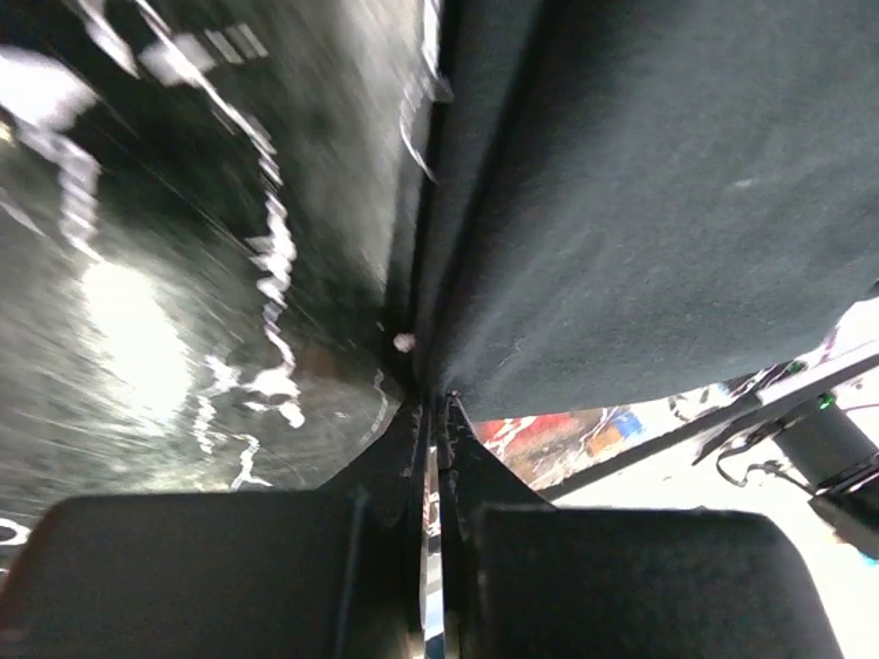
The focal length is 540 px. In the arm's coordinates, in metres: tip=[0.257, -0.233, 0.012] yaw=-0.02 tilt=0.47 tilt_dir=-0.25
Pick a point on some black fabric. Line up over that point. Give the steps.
Black fabric: at (661, 232)
Spot straight below the gripper: (430, 396)
Gap right in the image ≈ 0.057 m
Gap up in the image ≈ 0.044 m
Image right, in the arm's axes = (cos(yaw), sin(yaw)) = (cos(-0.02), sin(-0.02)) = (1.000, -0.020)
Image up, in the arm's axes = (-sin(yaw), cos(yaw)) = (0.020, 1.000)
Move = gap right × image right + gap up × image up = 0.057 × (1.000, -0.020) + 0.044 × (0.020, 1.000) = (0.058, 0.043) m
New position = tip + move = (0.257, -0.233) + (0.058, 0.043) = (0.315, -0.190) m
Length of the move = √(0.058² + 0.043²) = 0.072 m
Lined up already (within 0.02 m)? 0.072 ≥ 0.02, so no
